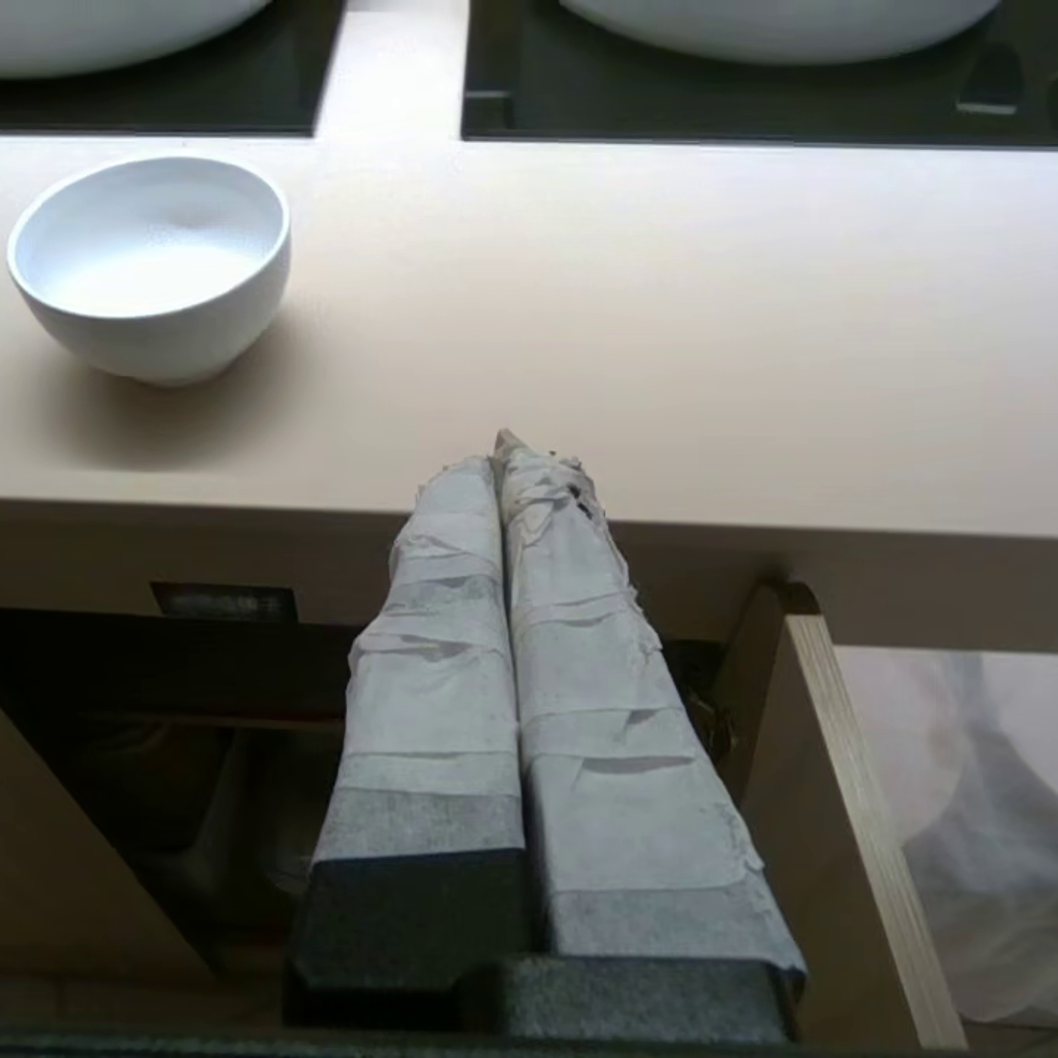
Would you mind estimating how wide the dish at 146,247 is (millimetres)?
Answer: roughly 113 millimeters
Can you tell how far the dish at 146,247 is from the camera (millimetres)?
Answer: roughly 439 millimeters
